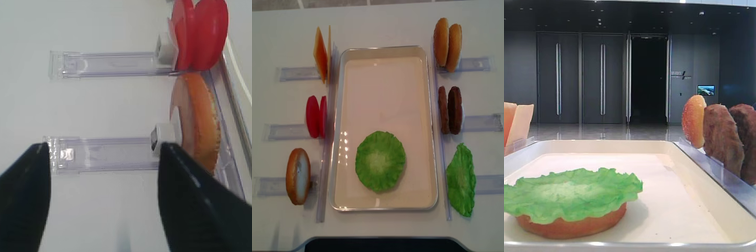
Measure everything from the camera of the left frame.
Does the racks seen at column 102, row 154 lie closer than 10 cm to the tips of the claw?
no
